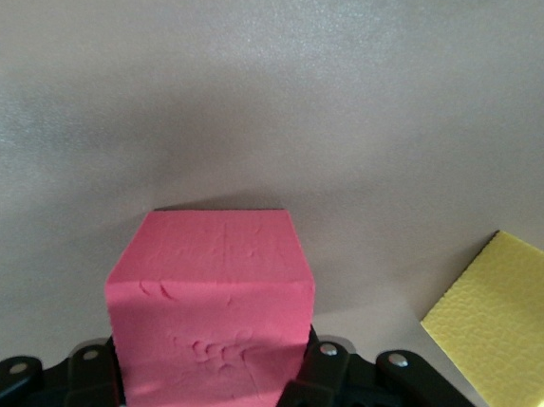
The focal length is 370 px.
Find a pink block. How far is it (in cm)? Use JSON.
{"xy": [209, 288], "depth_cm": 10.7}
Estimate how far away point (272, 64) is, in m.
0.149
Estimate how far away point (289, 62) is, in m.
0.149
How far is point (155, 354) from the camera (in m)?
0.112
